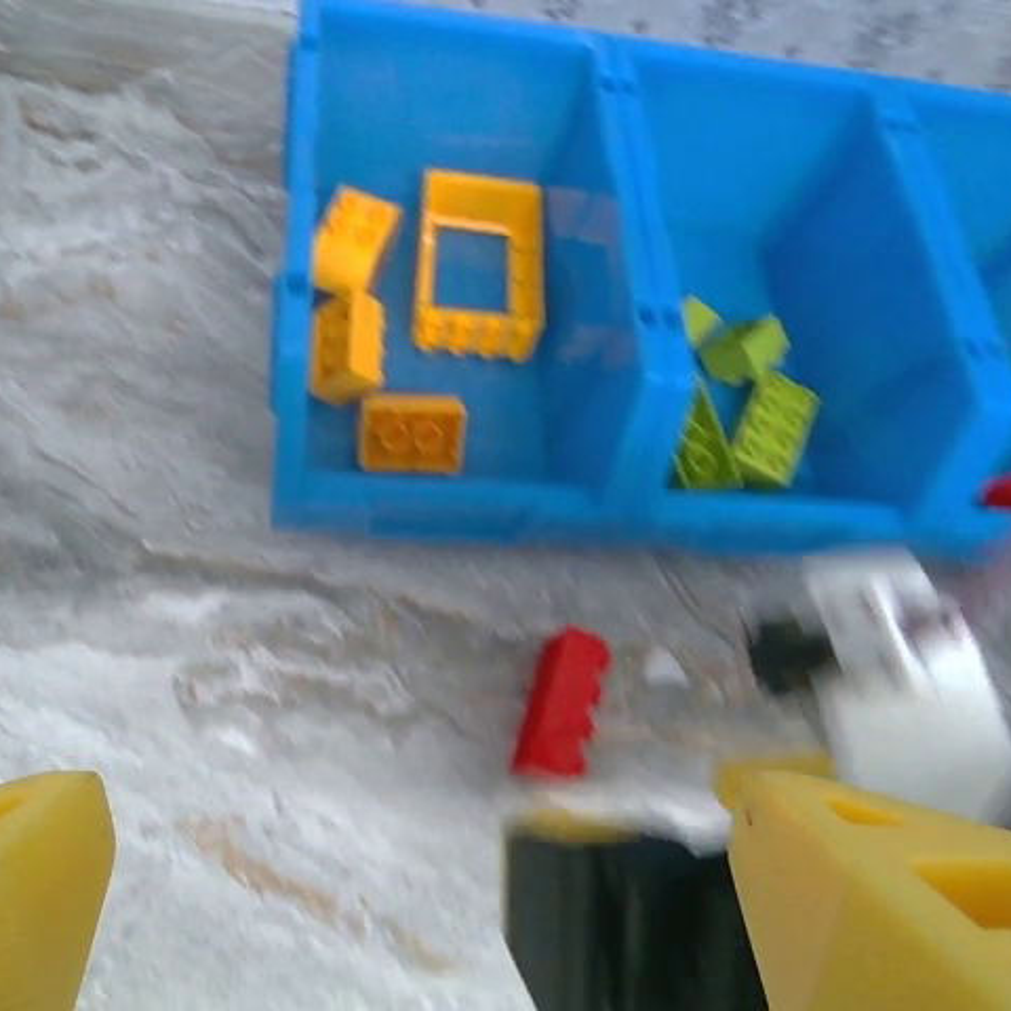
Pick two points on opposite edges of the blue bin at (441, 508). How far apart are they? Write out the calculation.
Physical size ≈ 25.1 cm
Opposite edges: (663, 547), (690, 46)
Size in the image = sqrt((690 - 663)^2 + (547 - 46)^2) = 502 px
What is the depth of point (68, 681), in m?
0.347
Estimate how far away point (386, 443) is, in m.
0.388
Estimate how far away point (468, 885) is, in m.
0.341
